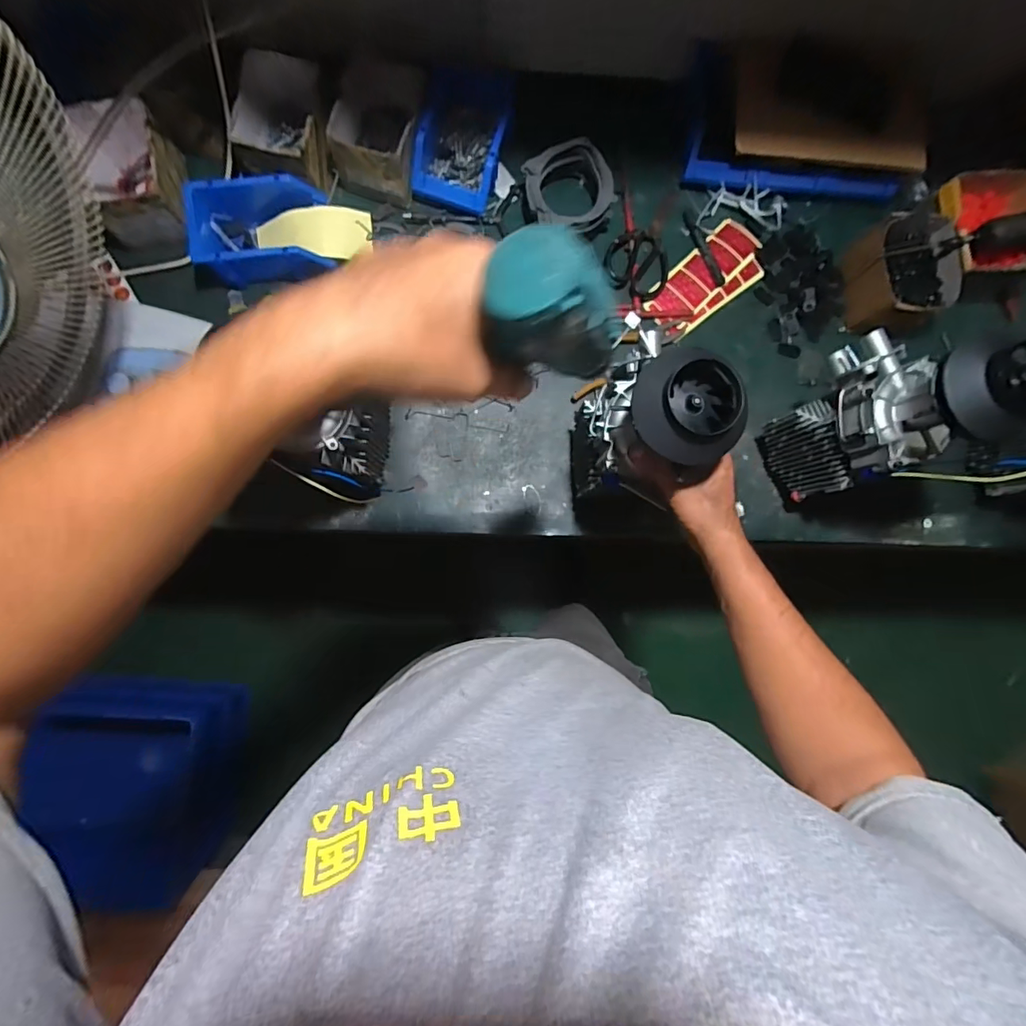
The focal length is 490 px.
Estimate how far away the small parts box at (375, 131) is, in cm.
69.8
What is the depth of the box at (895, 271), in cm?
74.3
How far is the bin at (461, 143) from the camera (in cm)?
72.5
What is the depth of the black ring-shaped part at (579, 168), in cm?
73.0
